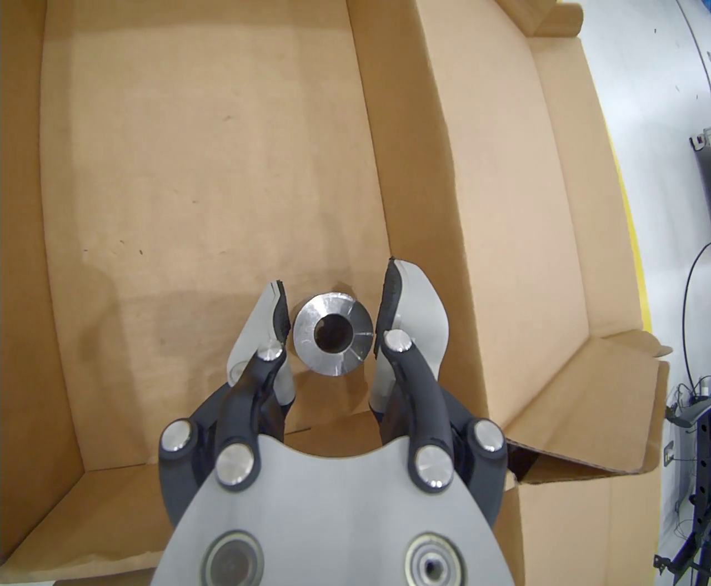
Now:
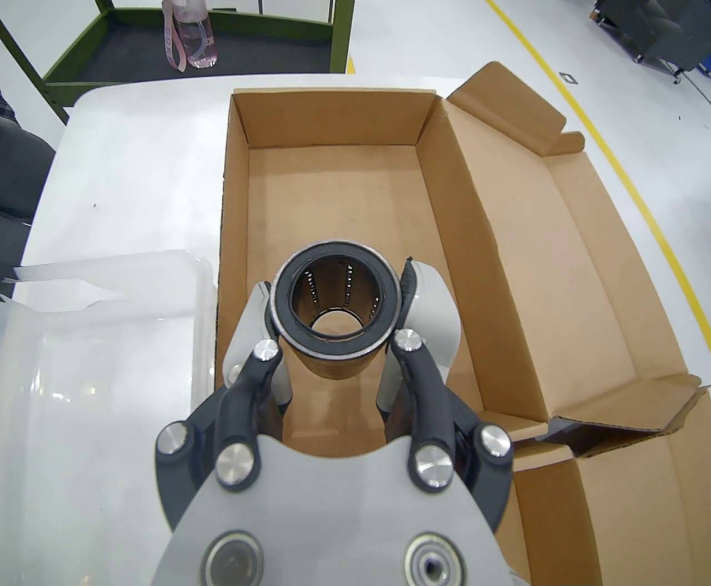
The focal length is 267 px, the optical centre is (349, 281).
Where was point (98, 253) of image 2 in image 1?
out of view
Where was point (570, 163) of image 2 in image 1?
[560, 52]
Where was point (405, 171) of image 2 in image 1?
[325, 31]
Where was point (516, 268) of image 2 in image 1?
[481, 215]
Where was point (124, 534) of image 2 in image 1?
out of view
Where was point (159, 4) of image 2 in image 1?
out of view
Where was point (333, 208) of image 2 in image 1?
[193, 94]
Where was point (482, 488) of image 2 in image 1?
on the gripper
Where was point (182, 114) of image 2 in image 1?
out of view
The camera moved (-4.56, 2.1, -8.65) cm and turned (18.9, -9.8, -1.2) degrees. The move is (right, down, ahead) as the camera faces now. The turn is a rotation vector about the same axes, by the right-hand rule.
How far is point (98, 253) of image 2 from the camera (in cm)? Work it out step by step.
In image 1: out of view, so can't triangulate
Estimated depth ~ 25.2 cm
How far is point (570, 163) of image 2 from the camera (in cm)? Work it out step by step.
In image 1: (560, 52)
Lens distortion: too large to triangulate
Estimated depth ~ 35.4 cm
